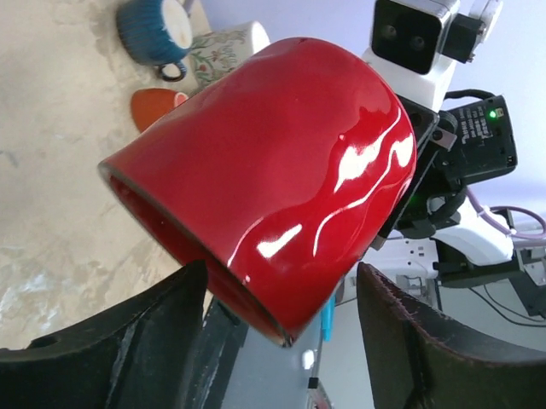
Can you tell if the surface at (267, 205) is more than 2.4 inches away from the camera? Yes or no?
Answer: Yes.
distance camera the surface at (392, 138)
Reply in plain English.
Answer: 5.2 inches from the camera.
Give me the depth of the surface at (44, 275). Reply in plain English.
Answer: It's roughly 13.3 inches from the lens.
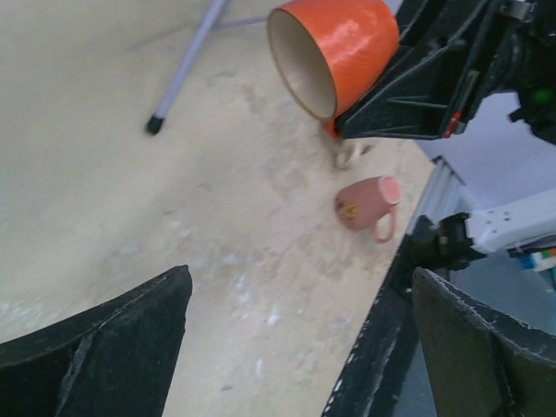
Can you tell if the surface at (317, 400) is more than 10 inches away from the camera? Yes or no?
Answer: Yes.
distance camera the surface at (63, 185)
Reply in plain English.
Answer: 19.3 inches from the camera.
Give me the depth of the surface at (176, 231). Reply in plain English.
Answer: It's roughly 21.2 inches from the lens.
